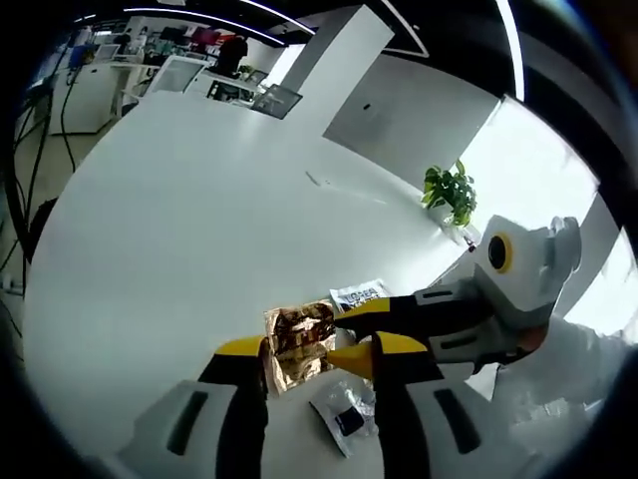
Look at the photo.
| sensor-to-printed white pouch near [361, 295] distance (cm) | 24 |
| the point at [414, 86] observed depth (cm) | 235 |
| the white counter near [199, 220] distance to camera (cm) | 20 |
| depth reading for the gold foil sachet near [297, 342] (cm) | 13 |
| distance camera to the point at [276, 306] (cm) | 18 |
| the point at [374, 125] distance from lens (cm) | 286 |
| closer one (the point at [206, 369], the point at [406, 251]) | point at [206, 369] |
